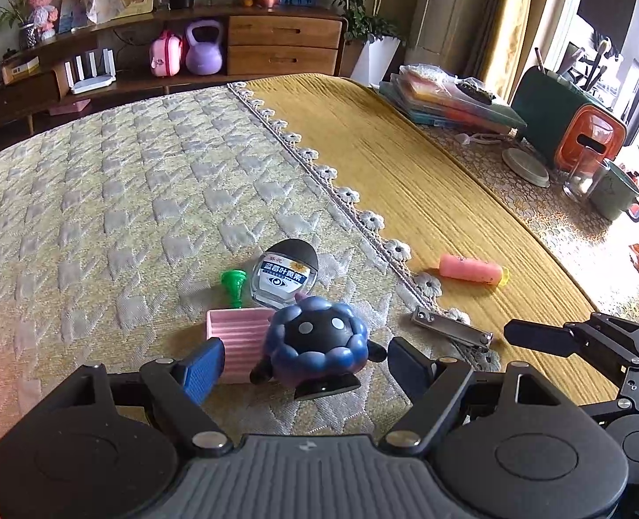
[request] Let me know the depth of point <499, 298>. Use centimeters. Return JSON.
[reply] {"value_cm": 23.3}
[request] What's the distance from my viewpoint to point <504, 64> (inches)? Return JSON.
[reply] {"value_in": 44.8}
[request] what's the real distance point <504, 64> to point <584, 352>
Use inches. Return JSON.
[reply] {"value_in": 60.4}
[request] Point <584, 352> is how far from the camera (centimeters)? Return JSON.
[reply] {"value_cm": 14.9}
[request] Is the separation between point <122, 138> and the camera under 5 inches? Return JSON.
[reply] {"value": false}
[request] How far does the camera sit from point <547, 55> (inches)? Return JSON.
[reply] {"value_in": 41.7}
